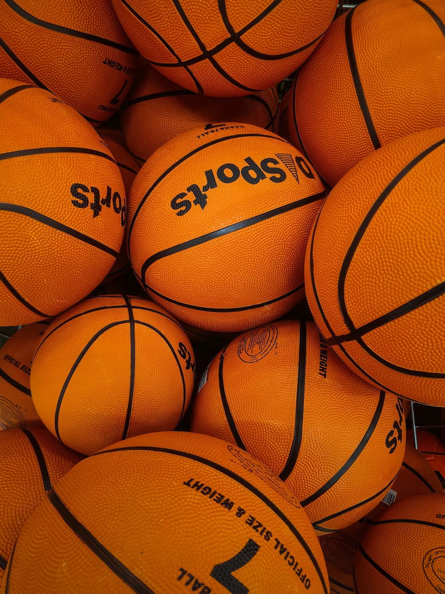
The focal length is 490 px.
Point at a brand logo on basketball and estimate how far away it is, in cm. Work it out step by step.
Location: (243, 174)
Edges: (171, 200), (303, 160)
Size in pixels = √((303 − 171)² + (200 − 160)²) = 138 px
Real size ≈ 15.2 cm
Depth = focal length × real size / size in pixels = 490 × 15.2 / 138 = 54.0 cm
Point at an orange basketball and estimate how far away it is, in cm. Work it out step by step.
Location: (304, 419)
Edges: (222, 350), (386, 489)
Size in pixels = √((386 − 222)² + (489 − 350)²) = 215 px
Real size ≈ 23.5 cm
Depth = focal length × real size / size in pixels = 490 × 23.5 / 215 = 53.6 cm
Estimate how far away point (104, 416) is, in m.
0.532
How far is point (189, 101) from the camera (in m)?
0.664
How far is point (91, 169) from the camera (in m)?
0.532
